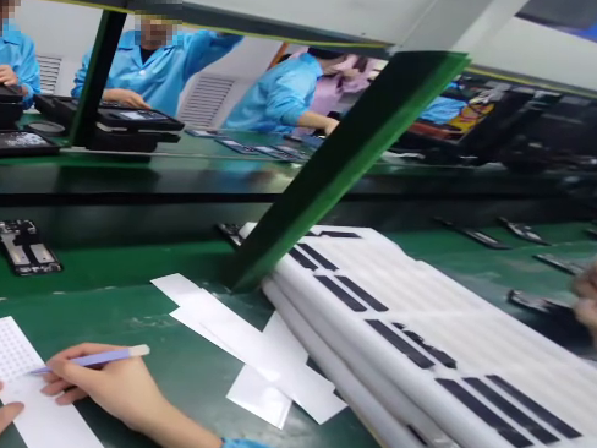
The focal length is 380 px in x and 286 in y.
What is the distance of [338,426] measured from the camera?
0.49 metres

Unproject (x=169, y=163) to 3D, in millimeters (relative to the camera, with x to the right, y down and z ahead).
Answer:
(-341, -258, 1234)

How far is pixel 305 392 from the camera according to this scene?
511 mm

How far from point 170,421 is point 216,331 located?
216mm

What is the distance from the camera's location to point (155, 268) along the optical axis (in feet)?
1.96

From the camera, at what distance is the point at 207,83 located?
118.41 inches

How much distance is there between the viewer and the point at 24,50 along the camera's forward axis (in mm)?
1067

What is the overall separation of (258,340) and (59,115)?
3.082 ft

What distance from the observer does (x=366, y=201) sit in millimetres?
2455

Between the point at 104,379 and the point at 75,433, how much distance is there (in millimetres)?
74

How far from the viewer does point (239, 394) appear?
0.46 m

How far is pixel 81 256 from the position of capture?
552 mm

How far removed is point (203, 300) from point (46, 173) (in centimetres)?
70.4

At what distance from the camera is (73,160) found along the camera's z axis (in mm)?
941

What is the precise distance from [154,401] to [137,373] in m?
0.03

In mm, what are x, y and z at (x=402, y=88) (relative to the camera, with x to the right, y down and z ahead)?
(80, -163, 474)

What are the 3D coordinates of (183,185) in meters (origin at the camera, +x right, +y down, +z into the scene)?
(-0.341, -0.189, 1.421)
